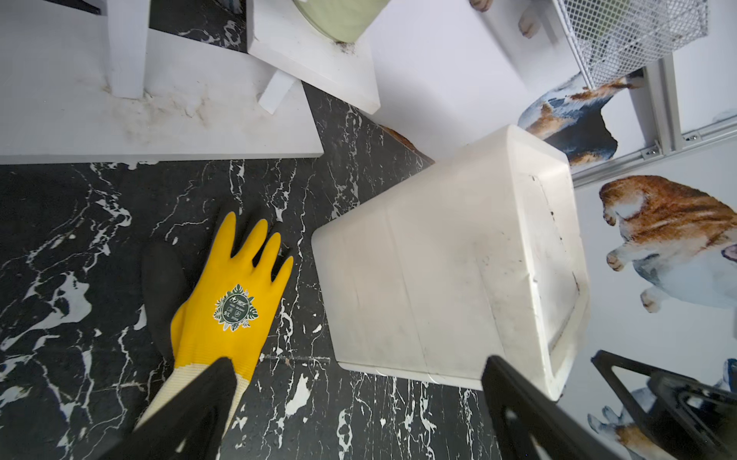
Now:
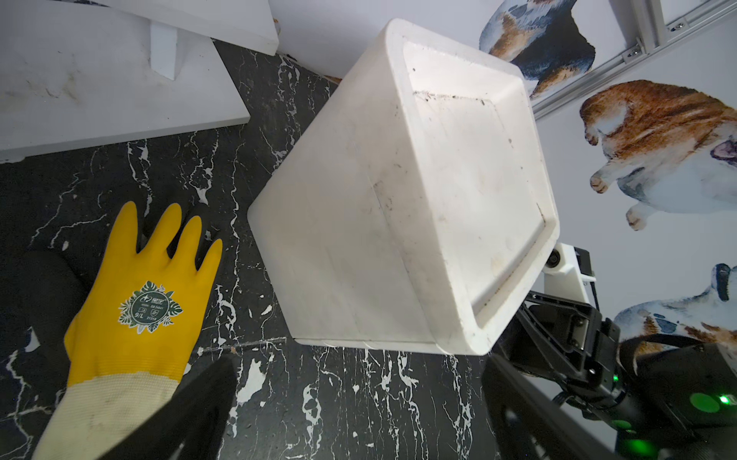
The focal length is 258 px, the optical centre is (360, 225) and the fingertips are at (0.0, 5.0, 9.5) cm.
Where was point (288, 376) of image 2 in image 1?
[328, 397]
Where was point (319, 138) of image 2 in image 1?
[420, 193]
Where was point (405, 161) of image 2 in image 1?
[510, 231]
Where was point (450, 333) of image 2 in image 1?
[531, 377]
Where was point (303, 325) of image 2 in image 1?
[354, 350]
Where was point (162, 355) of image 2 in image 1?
[239, 355]
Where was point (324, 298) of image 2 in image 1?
[389, 328]
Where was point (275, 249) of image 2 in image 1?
[338, 274]
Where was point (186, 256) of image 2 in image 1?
[266, 267]
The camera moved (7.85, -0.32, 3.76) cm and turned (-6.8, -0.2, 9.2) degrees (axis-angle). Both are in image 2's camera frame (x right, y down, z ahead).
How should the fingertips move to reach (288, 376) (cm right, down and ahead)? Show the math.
Same point in image 1: (328, 397)
Lens distortion: small
Without the rotation = (328, 397) rotated by (6.8, 0.2, -9.2) degrees = (355, 358)
Disparity in x = 355 − 288 = 67 px
Pixels from centre = 355 − 360 = -5 px
Depth = (focal length × move right − pixels from centre × move ahead) ÷ disparity = (258 × 7.85 − (-5) × 3.76) ÷ 67 = (2025.3 − (-18.8)) ÷ 67 = 2044.1 ÷ 67 = 30.5 cm
Right of the camera ≈ -8.5 cm
Down from the camera ≈ 16.8 cm
Offset = (right, down, depth) − fingertips = (-8.5, 16.8, 30.5) − (0.0, 5.0, 9.5) = (-8.5, 11.8, 21.0) cm
If I closed now, would that point be between the fingertips? no
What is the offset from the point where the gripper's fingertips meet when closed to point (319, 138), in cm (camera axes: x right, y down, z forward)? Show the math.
Same point in image 1: (420, 193)
Lens distortion: small
Without the rotation = (420, 193) rotated by (6.8, 0.2, -9.2) degrees = (414, 152)
Disparity in x = 414 − 319 = 95 px
Pixels from centre = 414 − 360 = 54 px
Depth = (focal length × move right − pixels from centre × move ahead) ÷ disparity = (258 × 7.85 − 54 × 3.76) ÷ 95 = (2025.3 − 203.04) ÷ 95 = 1822.26 ÷ 95 = 19.2 cm
Right of the camera ≈ -3.1 cm
Down from the camera ≈ -6.0 cm
Offset = (right, down, depth) − fingertips = (-3.1, -6.0, 19.2) − (0.0, 5.0, 9.5) = (-3.1, -11.0, 9.7) cm
If I closed now, would that point be between the fingertips? no
